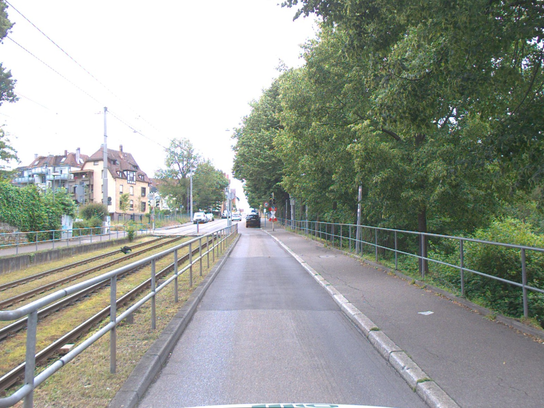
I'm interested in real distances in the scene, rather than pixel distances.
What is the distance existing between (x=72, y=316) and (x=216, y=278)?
3.55 meters

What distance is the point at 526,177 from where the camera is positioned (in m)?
7.67

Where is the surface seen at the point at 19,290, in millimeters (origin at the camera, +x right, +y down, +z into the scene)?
(-7940, 2610, 17225)

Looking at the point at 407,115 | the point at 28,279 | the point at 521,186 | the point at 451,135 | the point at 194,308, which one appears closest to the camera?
the point at 407,115

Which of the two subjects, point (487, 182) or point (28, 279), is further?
point (28, 279)

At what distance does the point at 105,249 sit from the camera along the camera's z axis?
34.3 metres

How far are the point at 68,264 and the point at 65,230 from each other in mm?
9690

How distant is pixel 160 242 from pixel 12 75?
15.2m

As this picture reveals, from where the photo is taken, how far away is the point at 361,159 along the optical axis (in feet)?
38.9

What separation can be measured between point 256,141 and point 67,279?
2489cm

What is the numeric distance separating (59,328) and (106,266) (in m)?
12.5

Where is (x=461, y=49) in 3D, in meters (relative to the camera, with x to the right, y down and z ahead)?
(2.24, -1.74, 6.49)

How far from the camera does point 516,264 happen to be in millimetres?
14813

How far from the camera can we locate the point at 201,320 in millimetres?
7917

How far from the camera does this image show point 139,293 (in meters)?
16.3

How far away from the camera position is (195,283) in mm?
11478

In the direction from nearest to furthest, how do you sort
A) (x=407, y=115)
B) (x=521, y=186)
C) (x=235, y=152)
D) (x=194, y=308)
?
(x=407, y=115) → (x=521, y=186) → (x=194, y=308) → (x=235, y=152)

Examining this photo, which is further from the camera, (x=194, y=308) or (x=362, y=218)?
(x=362, y=218)

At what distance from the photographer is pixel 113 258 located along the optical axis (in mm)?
28179

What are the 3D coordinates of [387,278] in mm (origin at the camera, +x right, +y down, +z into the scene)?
(2487, 1517, 11820)

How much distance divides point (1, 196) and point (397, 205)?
2109cm

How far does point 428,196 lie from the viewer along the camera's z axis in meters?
12.0

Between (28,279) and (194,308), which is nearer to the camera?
(194,308)
